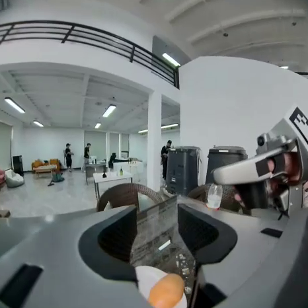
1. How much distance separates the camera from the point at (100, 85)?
It's 200.2 centimeters away.
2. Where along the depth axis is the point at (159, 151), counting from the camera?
About 217.3 centimeters.
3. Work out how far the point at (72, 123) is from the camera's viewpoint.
About 430.7 centimeters from the camera.
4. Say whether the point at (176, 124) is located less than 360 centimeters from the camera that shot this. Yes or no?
No
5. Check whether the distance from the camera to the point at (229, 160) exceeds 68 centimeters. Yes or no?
Yes
